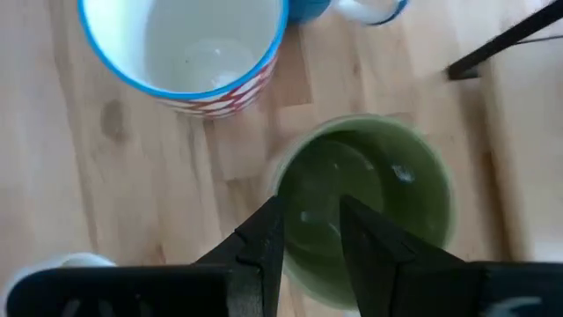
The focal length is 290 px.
Depth to the spot at pixel column 204, row 152, please. Measure in millimeters. Leave out the unit. 218
Depth to the spot at pixel column 77, row 26, please. Measure in millimeters. Leave out the unit. 213
Depth to the spot at pixel column 442, row 239, please. Measure in millimeters. Leave out the unit. 142
Depth to the spot at pixel column 397, row 235, please. Measure in millimeters. Leave out the unit. 73
Depth to the spot at pixel column 34, row 182, please. Measure in millimeters. Leave out the unit. 205
